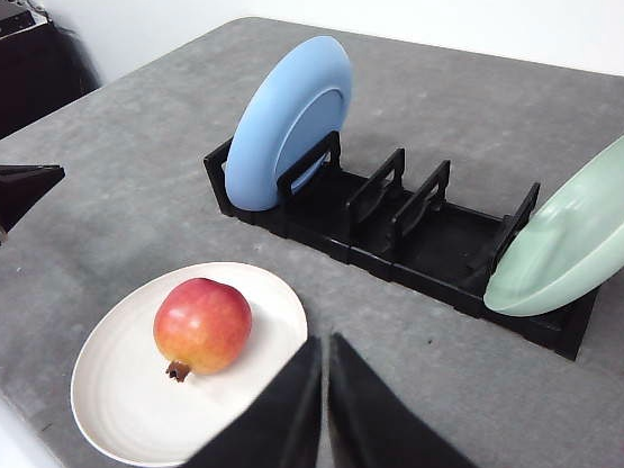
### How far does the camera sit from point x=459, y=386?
15.9 in

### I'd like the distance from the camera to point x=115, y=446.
15.5 in

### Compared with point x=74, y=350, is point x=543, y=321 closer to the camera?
yes

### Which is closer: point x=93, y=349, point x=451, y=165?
point x=93, y=349

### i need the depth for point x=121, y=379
17.6 in

